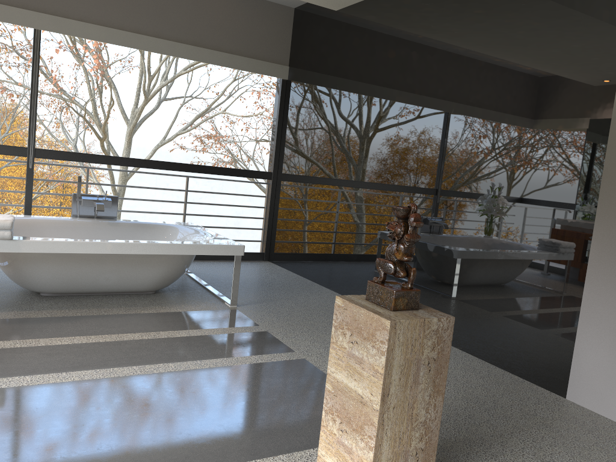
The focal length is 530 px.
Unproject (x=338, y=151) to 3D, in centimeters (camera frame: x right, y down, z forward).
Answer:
(31, -73, 526)

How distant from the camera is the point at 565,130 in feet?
10.4

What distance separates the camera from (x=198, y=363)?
3.03 m

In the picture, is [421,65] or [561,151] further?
[421,65]

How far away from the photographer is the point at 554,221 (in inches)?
126

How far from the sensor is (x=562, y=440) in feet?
8.39

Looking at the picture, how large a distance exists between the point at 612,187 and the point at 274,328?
91.2 inches

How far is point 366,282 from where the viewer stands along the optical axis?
4793mm

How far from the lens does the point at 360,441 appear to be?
5.99 ft

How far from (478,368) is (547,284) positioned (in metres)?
0.70

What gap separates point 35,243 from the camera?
3.51 metres

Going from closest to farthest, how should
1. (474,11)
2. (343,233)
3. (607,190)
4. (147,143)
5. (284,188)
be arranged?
(607,190)
(474,11)
(343,233)
(284,188)
(147,143)

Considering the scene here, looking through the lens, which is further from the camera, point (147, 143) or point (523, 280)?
point (147, 143)

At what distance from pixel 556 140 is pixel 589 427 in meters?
1.62

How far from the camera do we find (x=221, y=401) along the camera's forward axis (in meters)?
2.58

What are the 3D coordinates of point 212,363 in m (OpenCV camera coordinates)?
(-0.54, 0.79, 3.04)

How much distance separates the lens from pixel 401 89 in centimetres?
447

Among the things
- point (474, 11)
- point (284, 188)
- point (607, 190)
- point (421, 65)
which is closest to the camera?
point (607, 190)

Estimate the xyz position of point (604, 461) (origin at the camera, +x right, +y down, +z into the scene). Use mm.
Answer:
(1329, 1057, 2388)

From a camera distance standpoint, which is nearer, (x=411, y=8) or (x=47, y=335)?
(x=47, y=335)

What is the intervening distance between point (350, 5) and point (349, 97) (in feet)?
2.98

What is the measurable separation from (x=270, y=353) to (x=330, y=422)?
1.36 metres

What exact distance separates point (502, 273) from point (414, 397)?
1.94 m
